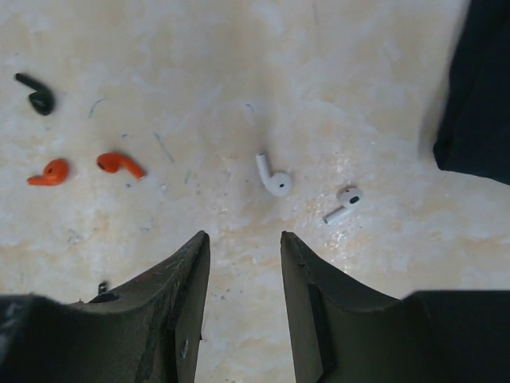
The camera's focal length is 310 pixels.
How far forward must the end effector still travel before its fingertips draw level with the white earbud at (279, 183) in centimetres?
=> Still 6.3 cm.
